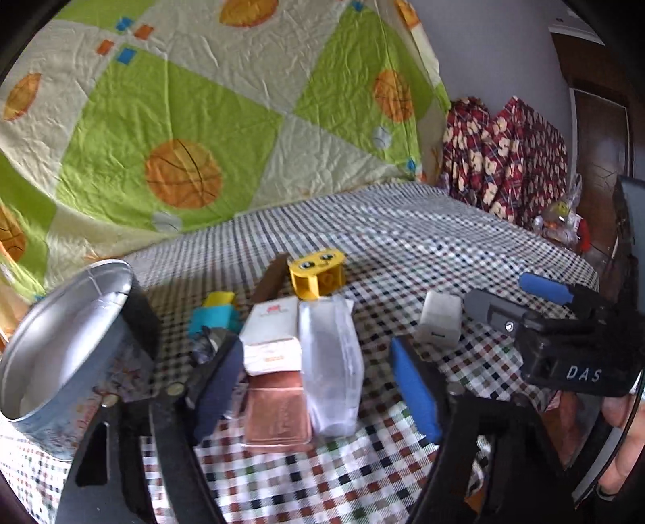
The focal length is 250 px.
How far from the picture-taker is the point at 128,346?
0.154 meters

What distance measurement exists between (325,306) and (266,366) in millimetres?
60

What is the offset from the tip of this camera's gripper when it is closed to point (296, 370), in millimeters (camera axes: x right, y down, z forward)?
(-12, 27, 24)

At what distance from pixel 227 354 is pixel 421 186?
24.43 inches

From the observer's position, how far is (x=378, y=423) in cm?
13.6

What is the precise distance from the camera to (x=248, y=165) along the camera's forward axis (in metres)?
0.463

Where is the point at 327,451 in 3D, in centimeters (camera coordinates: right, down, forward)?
(0.7, 10.8, 12.4)

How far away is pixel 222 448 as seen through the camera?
0.125m

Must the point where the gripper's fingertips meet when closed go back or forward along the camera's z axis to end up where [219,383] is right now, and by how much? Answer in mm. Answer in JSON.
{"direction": "back", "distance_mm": 49}

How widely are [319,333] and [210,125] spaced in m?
0.465

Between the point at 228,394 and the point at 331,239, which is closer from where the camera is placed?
the point at 228,394

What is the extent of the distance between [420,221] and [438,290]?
0.692 feet

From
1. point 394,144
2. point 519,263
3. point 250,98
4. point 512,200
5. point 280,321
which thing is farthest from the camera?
point 512,200

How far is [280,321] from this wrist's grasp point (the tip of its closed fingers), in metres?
0.049

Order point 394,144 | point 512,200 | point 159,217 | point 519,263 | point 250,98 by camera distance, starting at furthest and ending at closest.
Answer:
1. point 512,200
2. point 394,144
3. point 159,217
4. point 250,98
5. point 519,263

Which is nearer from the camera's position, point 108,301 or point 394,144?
point 108,301

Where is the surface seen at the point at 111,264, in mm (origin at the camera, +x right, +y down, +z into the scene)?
(-276, -16, 249)

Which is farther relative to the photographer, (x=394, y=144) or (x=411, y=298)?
(x=394, y=144)

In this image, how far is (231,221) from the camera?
507 millimetres

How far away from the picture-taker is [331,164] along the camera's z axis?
0.539m

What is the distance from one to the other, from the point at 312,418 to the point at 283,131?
515mm

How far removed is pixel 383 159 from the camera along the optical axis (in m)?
0.583

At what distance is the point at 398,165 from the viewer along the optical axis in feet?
1.970

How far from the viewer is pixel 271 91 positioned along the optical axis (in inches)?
15.69

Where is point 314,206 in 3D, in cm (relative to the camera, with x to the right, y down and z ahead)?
(-0.3, -15.0, 52.1)

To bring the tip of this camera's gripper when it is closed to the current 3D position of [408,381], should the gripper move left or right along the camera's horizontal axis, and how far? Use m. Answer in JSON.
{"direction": "right", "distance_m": 0.037}

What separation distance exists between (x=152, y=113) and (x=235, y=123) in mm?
173
